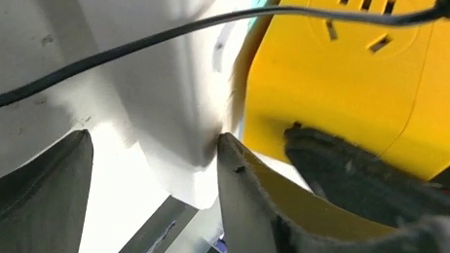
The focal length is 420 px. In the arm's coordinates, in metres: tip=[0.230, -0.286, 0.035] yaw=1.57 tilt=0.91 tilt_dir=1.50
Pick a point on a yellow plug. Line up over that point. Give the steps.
Yellow plug: pixel (380, 85)
Going straight down, the gripper lands at: (152, 138)
Gap right in the image ≈ 0.034 m
Gap up in the image ≈ 0.041 m
Image right, in the arm's axes = (cos(yaw), sin(yaw)) = (cos(1.57), sin(1.57)) = (0.001, 1.000)
Image up, in the arm's axes = (-sin(yaw), cos(yaw)) = (-1.000, 0.001)
Move = gap right * image right + gap up * image up = 0.034 * (0.001, 1.000) + 0.041 * (-1.000, 0.001) = (-0.041, 0.034) m
New position = tip + move = (0.230, -0.286) + (-0.041, 0.034) = (0.189, -0.252) m
Length of the move = sqrt((-0.041)^2 + 0.034^2) = 0.053 m
Lined up before moving (within 0.02 m)? 0.053 >= 0.02, so no
